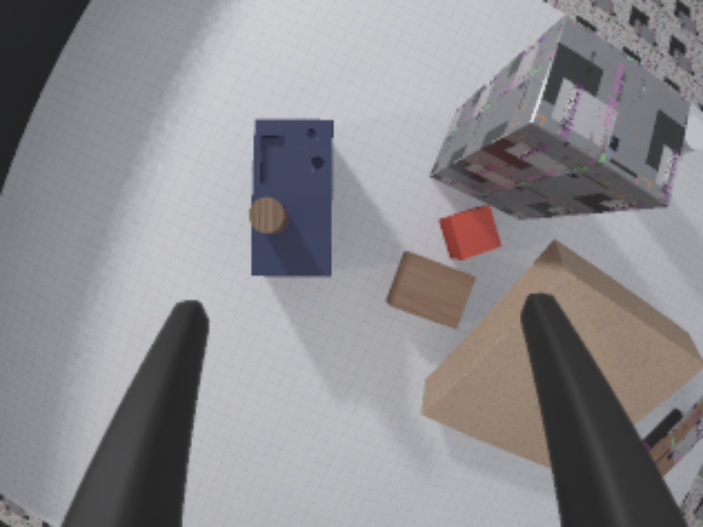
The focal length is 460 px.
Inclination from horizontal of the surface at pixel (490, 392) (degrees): 34 degrees
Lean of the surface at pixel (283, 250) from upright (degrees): 90 degrees
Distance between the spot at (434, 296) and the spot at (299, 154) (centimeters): 15.8 cm
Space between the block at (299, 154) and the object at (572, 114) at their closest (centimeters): 8.8 cm
